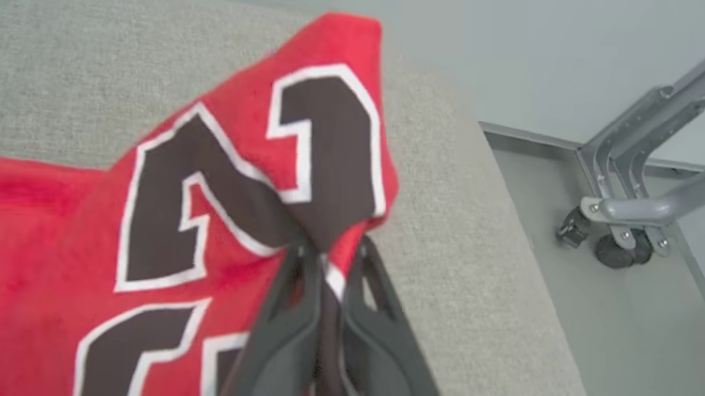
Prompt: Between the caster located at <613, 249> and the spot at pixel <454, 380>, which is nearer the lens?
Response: spot at pixel <454, 380>

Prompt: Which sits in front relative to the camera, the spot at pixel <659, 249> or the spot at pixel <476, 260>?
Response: spot at pixel <476, 260>

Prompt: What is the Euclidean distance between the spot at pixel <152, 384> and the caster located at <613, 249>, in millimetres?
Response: 861

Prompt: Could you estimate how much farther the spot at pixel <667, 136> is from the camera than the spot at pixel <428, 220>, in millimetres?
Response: 588

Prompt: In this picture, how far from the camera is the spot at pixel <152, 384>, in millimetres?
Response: 86

